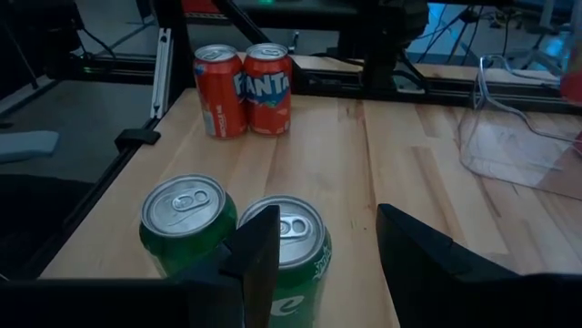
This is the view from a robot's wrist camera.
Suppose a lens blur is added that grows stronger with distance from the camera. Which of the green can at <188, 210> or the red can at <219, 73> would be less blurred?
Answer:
the green can
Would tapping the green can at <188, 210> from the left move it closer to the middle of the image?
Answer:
yes
